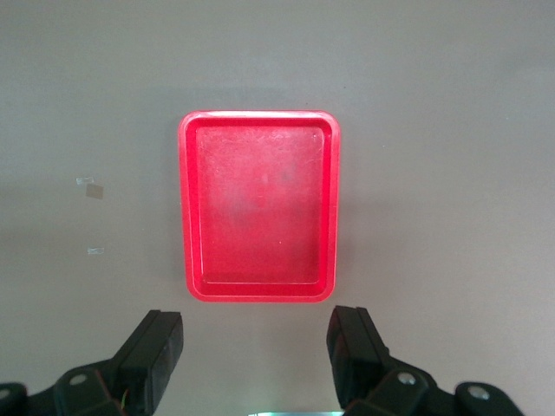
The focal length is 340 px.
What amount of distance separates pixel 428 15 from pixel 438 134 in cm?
19.0

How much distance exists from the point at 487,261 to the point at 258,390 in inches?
20.03

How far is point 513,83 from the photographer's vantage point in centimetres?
55.1

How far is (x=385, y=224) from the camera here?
1.976 ft

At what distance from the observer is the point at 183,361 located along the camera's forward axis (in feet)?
2.18

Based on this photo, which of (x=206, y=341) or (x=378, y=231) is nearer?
(x=378, y=231)

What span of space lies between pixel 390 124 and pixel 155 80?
402 millimetres

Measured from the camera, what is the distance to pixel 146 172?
589mm

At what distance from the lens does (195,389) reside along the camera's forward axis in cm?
67.6

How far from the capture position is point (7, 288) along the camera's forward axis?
2.081ft

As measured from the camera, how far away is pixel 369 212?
598 millimetres

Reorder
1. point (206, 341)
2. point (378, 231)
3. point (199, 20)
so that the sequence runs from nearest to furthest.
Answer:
point (199, 20)
point (378, 231)
point (206, 341)

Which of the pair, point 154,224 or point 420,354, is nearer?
point 154,224

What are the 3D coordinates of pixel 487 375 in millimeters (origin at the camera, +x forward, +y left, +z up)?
(663, -415, -332)

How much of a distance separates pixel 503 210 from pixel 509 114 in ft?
0.54

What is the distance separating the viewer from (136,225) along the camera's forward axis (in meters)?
0.61

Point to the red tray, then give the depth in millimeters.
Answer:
(258, 205), 597 millimeters

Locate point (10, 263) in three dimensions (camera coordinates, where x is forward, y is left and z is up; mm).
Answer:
(623, 504, -101)
